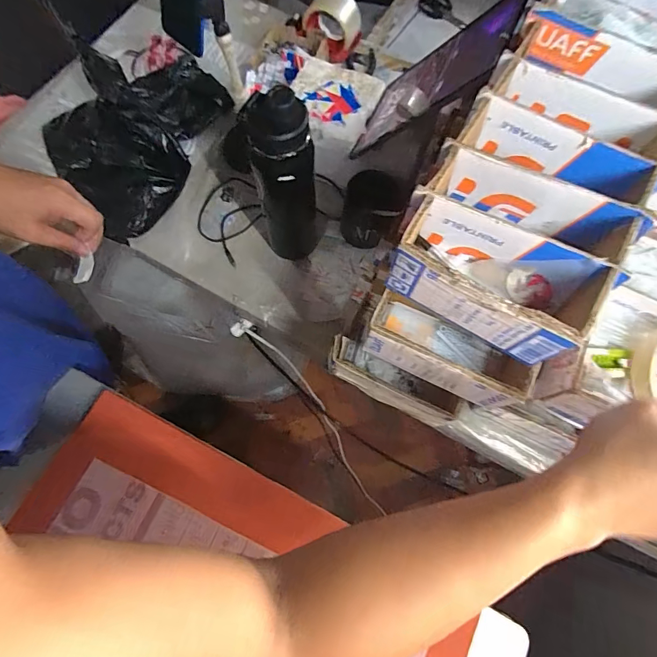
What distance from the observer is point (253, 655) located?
226 mm

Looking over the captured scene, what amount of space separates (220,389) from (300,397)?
29.3cm

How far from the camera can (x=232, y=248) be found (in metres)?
0.655

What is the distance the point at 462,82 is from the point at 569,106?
0.128 metres

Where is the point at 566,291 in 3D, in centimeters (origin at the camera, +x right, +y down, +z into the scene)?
(20.0, -3.1, 33.4)

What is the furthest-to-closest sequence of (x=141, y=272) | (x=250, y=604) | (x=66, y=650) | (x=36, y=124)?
(x=141, y=272)
(x=36, y=124)
(x=250, y=604)
(x=66, y=650)

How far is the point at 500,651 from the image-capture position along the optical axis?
39.2 cm

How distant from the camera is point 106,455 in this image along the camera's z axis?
425 millimetres

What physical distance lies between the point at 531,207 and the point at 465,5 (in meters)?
0.883

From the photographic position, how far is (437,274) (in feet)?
0.978

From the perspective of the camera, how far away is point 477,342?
42.5 cm

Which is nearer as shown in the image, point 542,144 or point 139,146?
point 542,144

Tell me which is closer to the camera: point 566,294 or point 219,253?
point 566,294

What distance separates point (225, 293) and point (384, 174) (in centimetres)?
30.4

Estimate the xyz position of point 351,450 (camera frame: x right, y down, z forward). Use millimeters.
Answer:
(74, 397, 1292)

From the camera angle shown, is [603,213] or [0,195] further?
[0,195]

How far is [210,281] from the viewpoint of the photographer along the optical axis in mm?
638

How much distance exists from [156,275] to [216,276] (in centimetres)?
49.1

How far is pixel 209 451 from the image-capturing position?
440mm

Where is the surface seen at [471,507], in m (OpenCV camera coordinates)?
(0.099, 0.124, 0.274)

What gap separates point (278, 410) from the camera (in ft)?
4.386

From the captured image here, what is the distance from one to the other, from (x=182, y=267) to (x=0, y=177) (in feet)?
0.891

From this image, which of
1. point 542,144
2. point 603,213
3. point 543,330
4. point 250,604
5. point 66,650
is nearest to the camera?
point 66,650
